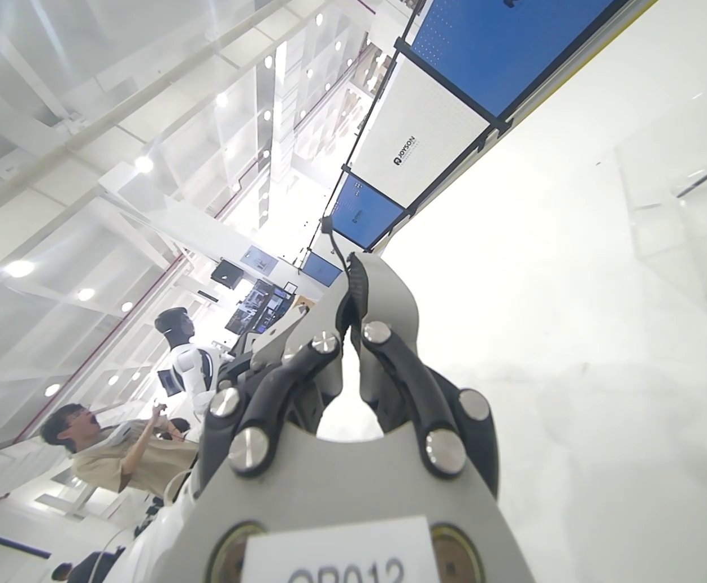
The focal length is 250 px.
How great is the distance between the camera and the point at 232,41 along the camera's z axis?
11.054ft

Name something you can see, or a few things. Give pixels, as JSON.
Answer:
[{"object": "zip tie", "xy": [328, 225]}]

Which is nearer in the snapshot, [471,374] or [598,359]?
[598,359]

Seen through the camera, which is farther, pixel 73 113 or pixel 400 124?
pixel 73 113

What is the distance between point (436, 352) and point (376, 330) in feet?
0.668

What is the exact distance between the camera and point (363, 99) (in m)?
5.074

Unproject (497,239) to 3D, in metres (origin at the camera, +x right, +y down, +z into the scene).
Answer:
(0.163, -0.059, 0.269)

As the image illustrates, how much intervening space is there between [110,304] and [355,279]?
249.35 inches

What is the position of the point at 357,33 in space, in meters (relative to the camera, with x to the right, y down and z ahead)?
(0.090, -5.150, 4.590)

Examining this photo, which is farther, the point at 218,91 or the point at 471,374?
the point at 218,91

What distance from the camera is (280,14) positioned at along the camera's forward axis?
349.2cm

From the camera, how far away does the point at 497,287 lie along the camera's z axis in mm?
233

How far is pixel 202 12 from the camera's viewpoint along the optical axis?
3.076m

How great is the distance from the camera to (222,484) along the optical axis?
0.194 ft

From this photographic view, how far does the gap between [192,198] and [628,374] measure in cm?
551.0

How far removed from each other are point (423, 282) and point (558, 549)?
30.5 cm

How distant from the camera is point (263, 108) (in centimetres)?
439.9

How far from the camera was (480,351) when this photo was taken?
213 mm
